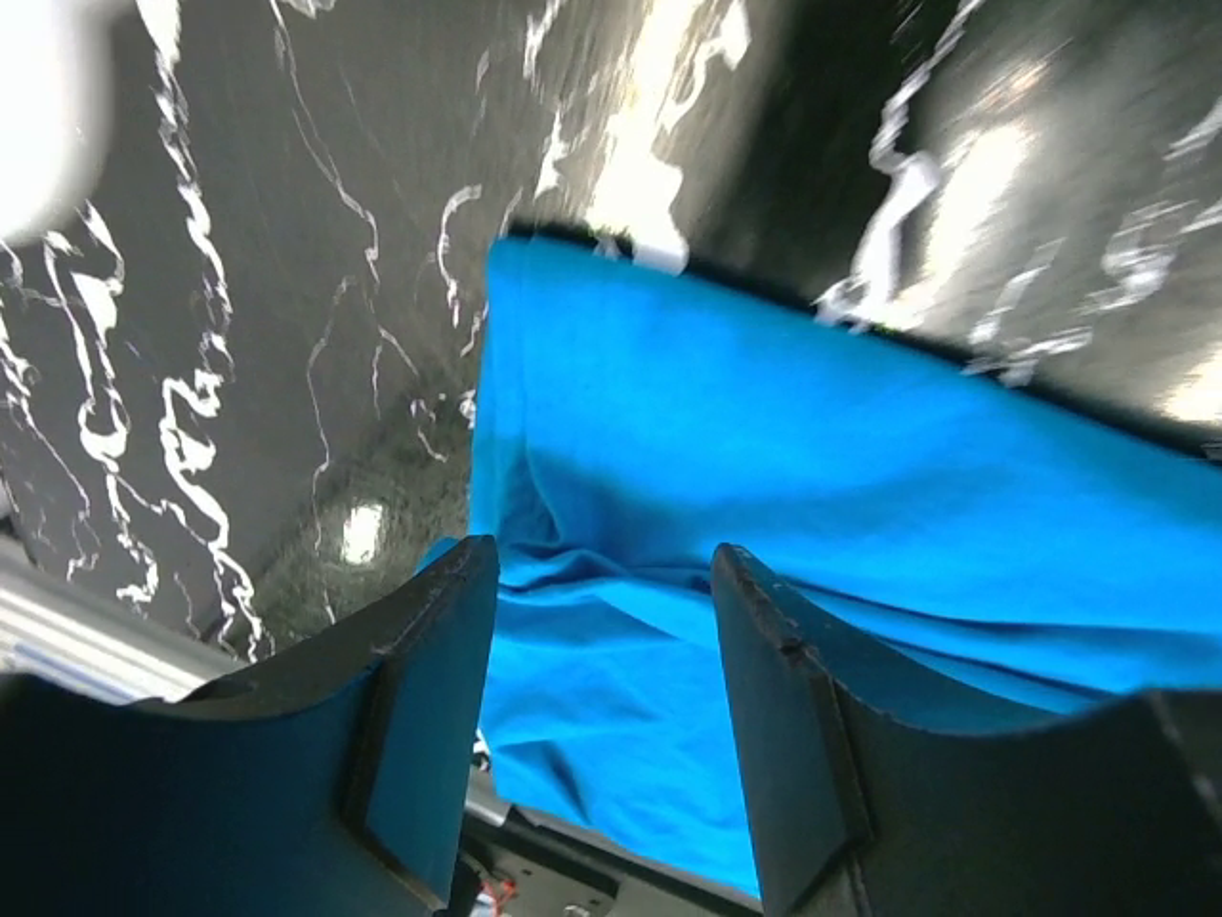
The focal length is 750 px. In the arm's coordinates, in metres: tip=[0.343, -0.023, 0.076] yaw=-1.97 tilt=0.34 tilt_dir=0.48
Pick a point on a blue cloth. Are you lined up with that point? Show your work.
Blue cloth: at (669, 419)
Spot straight below the gripper: (666, 408)
Gap right in the image ≈ 0.001 m
Gap up in the image ≈ -0.004 m
Image right, in the arm's axes = (cos(yaw), sin(yaw)) = (cos(-1.97), sin(-1.97)) = (-0.389, -0.921)
Image up, in the arm's axes = (-sin(yaw), cos(yaw)) = (0.921, -0.389)
Move = gap right × image right + gap up × image up = 0.001 × (-0.389, -0.921) + (-0.004) × (0.921, -0.389) = (-0.004, 0.001) m
Target = tip + move = (0.343, -0.023) + (-0.004, 0.001) = (0.339, -0.022) m
Distance to move = √((-0.004)² + 0.001²) = 0.004 m
Lined up (within 0.02 m)? 0.004 < 0.02, so yes
